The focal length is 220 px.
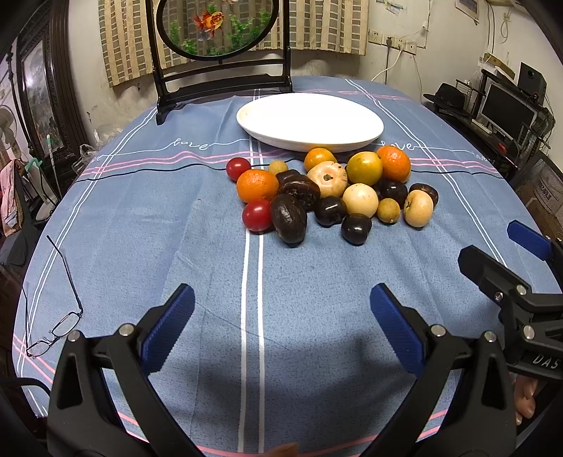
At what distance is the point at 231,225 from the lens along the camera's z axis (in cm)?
21.9

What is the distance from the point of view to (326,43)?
74.2 centimetres

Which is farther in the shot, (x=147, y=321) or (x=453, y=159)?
(x=453, y=159)

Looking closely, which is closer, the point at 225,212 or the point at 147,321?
the point at 147,321

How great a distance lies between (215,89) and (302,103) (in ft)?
0.808

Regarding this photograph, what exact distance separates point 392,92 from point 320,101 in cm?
35.1

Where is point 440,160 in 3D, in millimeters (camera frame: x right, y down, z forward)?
(282, -112, 297)

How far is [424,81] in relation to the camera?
37.37 inches

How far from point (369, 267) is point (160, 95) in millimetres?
600

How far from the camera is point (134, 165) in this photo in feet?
0.985

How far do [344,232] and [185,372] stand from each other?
0.602ft

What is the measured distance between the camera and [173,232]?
0.695 feet

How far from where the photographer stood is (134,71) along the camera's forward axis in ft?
2.433

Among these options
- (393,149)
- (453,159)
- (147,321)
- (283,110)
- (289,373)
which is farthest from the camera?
(283,110)

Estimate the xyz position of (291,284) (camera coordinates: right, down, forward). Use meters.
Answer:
(0.008, 0.051, 0.172)

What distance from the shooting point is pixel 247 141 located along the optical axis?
1.083 feet

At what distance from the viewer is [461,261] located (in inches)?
3.67
